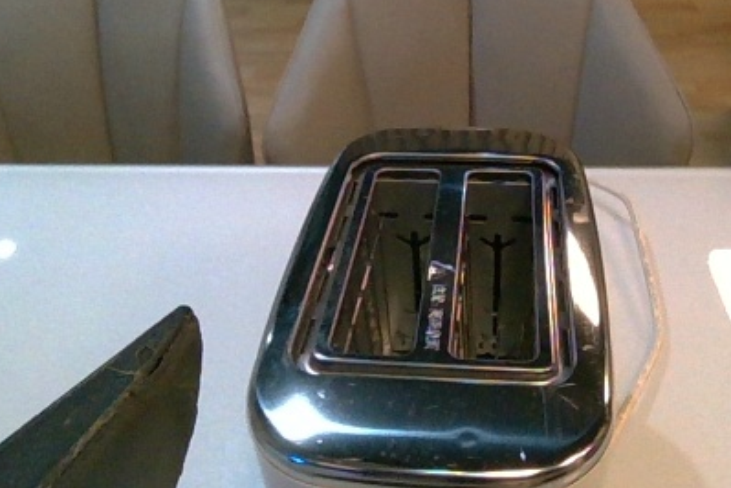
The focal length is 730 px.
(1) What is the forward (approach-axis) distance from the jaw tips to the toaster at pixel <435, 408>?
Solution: Roughly 0.126 m.
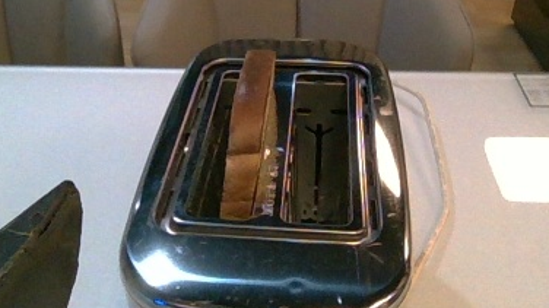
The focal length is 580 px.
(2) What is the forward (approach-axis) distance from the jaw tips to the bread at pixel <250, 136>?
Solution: Roughly 0.189 m.
